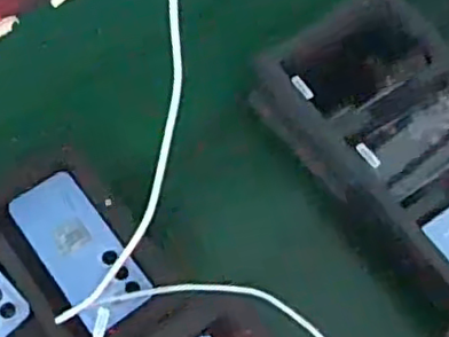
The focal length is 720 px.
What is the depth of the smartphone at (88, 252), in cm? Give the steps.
Opposite edges: (32, 187), (125, 317)
True size parallel to the image plane ≈ 17.0 cm
Apparent size = √((125 - 32)² + (317 - 187)²) = 160 px
Depth = focal length × true size / apparent size = 720 × 17.0 / 160 = 76.5 cm
